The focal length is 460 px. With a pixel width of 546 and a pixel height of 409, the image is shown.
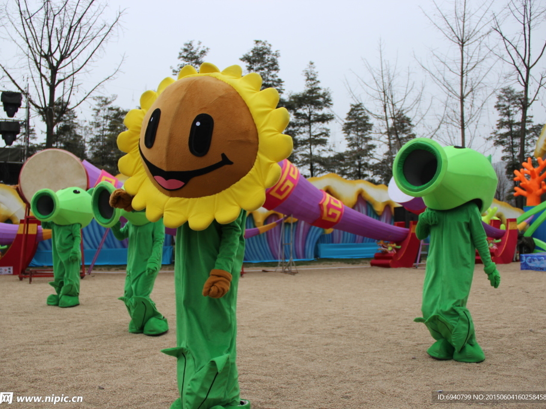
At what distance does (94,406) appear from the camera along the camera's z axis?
114 inches

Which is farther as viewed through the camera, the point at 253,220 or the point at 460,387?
the point at 253,220

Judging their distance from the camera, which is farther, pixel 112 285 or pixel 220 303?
pixel 112 285

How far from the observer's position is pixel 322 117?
25.8 metres

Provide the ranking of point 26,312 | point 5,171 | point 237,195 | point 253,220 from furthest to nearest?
point 5,171 → point 253,220 → point 26,312 → point 237,195

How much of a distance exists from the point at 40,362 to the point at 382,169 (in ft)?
82.2

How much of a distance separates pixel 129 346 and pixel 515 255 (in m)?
13.0

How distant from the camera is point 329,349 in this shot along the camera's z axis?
4.36 m

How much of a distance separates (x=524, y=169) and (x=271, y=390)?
46.4 feet

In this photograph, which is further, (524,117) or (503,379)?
(524,117)

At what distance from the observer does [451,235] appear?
13.1 ft

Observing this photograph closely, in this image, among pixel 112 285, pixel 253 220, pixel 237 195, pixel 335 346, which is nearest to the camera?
pixel 237 195

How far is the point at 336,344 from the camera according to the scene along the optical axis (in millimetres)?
4542

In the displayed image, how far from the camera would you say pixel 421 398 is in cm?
308

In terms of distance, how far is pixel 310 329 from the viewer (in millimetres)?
5253

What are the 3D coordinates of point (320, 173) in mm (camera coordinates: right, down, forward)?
(2652, -1750, 25891)

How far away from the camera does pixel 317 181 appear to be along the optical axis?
44.4ft

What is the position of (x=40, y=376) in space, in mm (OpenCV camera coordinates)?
(-1771, 1310, 3470)

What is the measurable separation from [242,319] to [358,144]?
2370 centimetres

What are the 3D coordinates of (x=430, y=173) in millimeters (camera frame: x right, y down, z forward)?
(1378, -274, 4074)

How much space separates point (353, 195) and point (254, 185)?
11922 millimetres

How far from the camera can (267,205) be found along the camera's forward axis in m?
10.1

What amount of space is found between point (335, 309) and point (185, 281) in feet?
14.4
